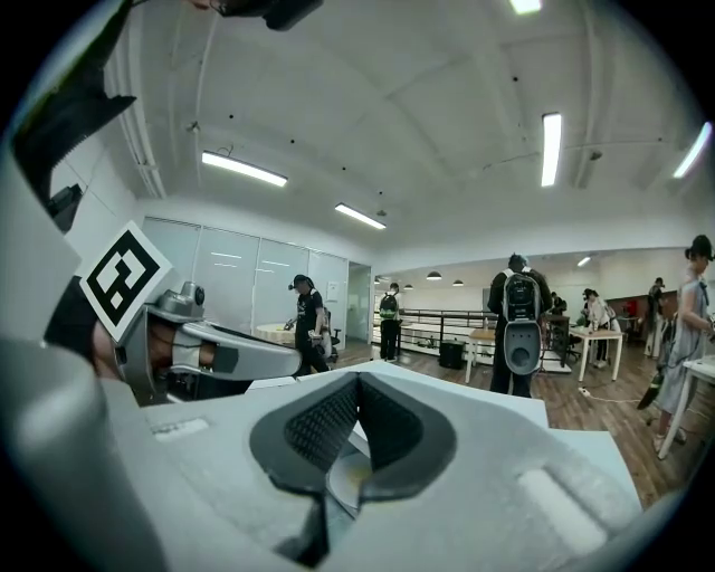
point (447,206)-point (446,180) closer to camera ... point (446,180)
larger camera distance point (343,310) or point (241,265) ... point (343,310)
point (341,311) depth (from camera) ... 13.2 ft
point (299,169) camera range ... 8.7 ft
point (432,160) distance from viewpoint ... 7.7 ft
